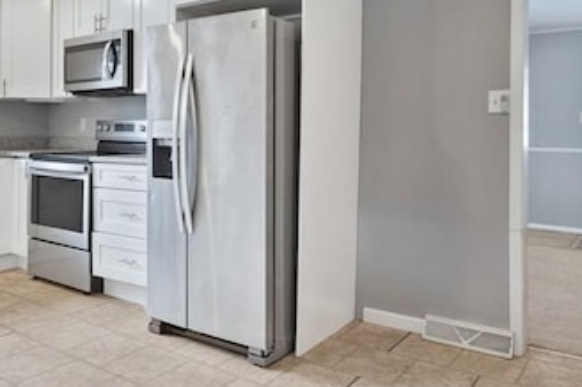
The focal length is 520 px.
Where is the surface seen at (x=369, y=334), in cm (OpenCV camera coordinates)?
(44, 75, 293)

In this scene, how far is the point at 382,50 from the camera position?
288 cm

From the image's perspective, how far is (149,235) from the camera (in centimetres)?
294

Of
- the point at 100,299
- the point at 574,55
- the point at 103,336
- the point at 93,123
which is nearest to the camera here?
the point at 103,336

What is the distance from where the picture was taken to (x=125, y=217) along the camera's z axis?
340 cm

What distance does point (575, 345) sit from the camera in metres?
2.76

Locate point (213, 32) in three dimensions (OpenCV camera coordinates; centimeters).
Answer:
(-38, -81, 254)

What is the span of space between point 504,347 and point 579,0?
3.40 meters

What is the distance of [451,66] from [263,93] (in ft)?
3.37

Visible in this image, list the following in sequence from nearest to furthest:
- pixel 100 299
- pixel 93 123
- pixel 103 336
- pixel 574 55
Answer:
pixel 103 336 → pixel 100 299 → pixel 93 123 → pixel 574 55

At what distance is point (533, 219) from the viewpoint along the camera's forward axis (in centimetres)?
607

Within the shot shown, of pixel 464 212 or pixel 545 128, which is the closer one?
pixel 464 212

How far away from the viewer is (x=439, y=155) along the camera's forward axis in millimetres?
2755

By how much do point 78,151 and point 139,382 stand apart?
270 centimetres

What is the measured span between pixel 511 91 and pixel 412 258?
3.39 feet

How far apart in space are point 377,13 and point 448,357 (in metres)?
1.87

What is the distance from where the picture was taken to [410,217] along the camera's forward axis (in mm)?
2875

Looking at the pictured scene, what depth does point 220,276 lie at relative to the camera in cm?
268

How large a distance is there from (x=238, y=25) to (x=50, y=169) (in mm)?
2063

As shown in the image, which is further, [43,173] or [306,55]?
[43,173]

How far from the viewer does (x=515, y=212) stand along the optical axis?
8.33 ft

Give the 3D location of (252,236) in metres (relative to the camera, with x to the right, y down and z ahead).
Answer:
(-0.18, 0.20, 2.55)
